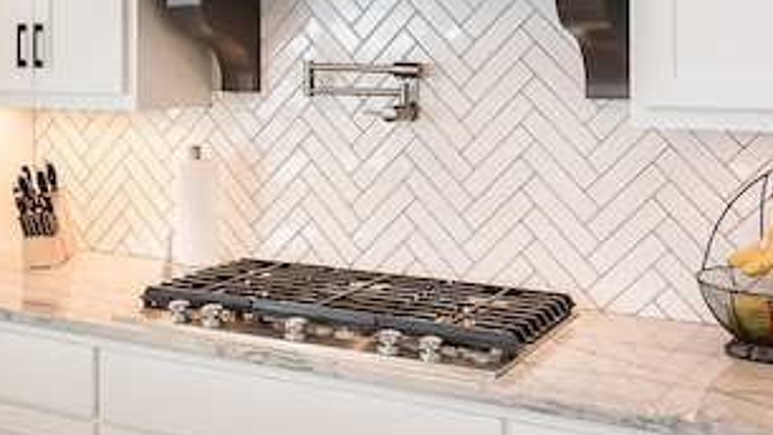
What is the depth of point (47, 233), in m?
2.975
